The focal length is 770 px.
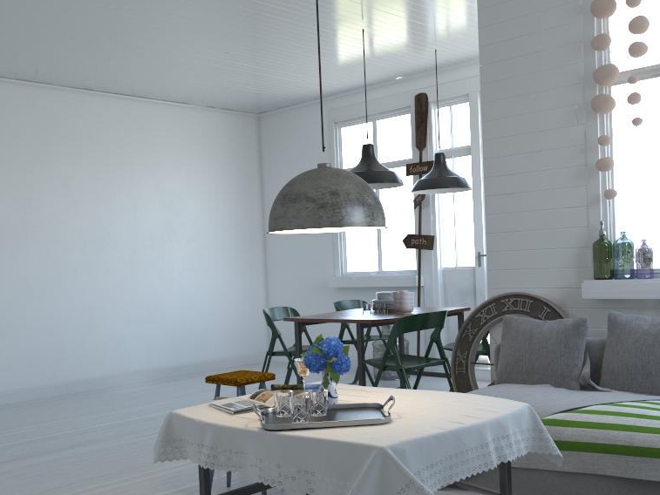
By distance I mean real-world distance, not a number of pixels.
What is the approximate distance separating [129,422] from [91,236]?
3.06 m

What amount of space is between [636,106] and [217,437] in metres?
3.79

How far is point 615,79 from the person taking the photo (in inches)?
215

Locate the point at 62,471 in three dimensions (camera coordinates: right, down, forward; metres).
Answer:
(-1.94, 1.62, 5.48)

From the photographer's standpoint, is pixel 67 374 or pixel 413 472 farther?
pixel 67 374

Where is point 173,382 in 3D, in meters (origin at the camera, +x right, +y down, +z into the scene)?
(-1.99, 1.71, 9.68)

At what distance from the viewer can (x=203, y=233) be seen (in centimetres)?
1072

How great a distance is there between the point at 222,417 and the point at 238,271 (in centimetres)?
755

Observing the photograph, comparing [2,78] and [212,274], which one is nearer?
[2,78]

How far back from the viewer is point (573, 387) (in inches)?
198

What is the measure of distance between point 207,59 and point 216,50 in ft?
1.21

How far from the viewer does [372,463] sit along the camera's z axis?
2944 millimetres

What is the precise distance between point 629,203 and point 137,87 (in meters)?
6.22

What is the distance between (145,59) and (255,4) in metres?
2.04

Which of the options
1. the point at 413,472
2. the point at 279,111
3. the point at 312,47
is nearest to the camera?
the point at 413,472

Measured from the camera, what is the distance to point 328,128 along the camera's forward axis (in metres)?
10.6

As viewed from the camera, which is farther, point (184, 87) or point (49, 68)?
point (184, 87)

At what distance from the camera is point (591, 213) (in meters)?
5.63

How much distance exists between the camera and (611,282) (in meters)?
5.38

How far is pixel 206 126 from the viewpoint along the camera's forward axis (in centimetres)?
1085

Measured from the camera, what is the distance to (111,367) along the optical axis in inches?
376

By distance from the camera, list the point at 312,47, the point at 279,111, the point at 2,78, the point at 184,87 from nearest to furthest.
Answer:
the point at 312,47 < the point at 2,78 < the point at 184,87 < the point at 279,111

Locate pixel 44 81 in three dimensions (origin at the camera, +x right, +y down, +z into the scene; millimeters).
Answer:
(-3309, -1924, 9009)
